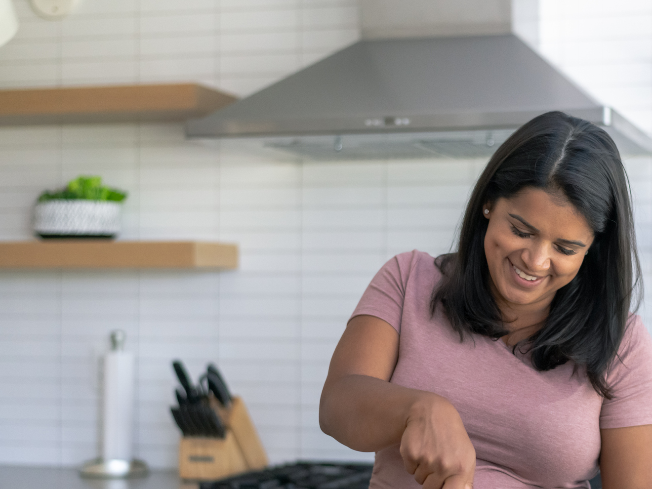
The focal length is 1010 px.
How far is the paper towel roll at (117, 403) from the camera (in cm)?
295.5
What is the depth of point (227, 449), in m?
2.775
